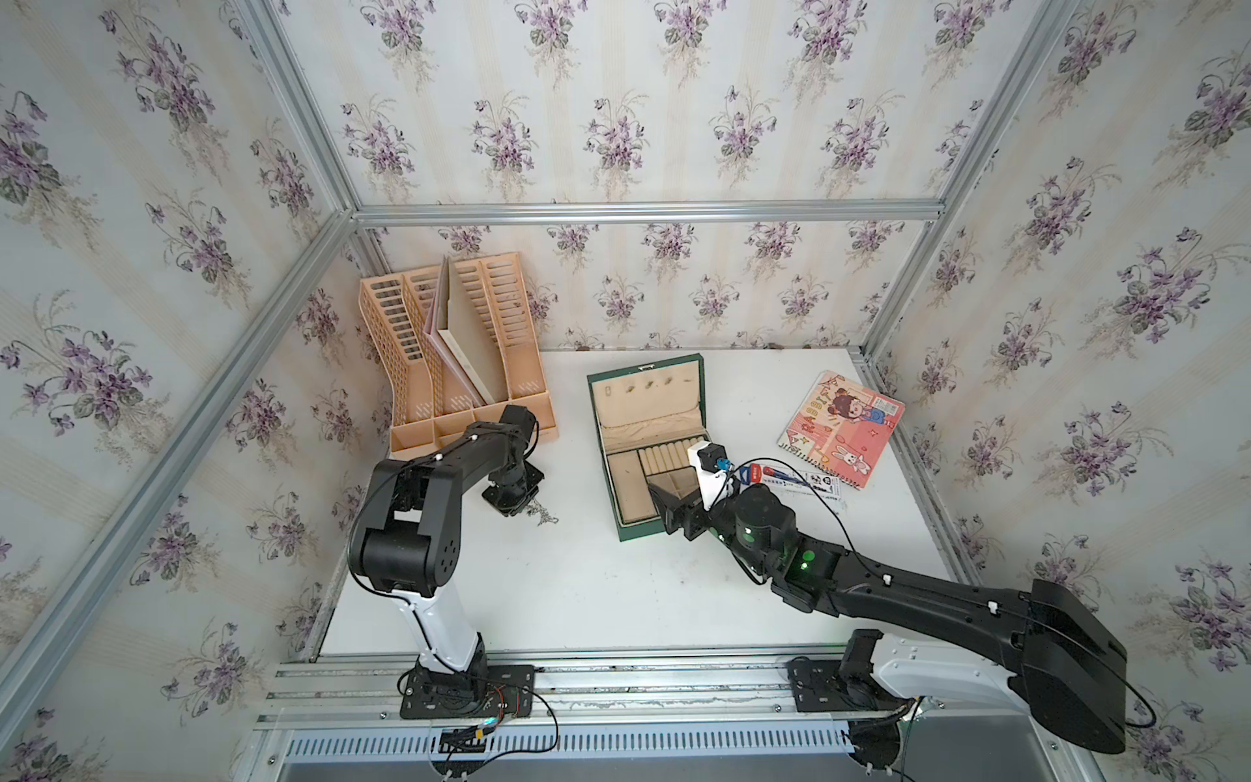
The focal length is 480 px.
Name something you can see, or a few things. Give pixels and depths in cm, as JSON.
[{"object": "green jewelry box", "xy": [648, 413], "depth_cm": 90.3}, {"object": "beaded silver jewelry chain", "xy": [535, 507], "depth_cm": 95.1}, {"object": "beige folder in organizer", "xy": [453, 331], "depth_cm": 85.9}, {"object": "aluminium front rail", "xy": [726, 692], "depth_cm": 76.1}, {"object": "peach plastic file organizer", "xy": [442, 404], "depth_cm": 109.7}, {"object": "white pen package", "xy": [825, 487], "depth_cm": 96.9}]
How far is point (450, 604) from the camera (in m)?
0.582
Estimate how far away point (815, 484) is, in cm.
97.1
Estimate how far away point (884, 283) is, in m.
1.138
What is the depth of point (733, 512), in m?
0.659
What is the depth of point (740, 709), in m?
0.738
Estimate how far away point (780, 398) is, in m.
1.133
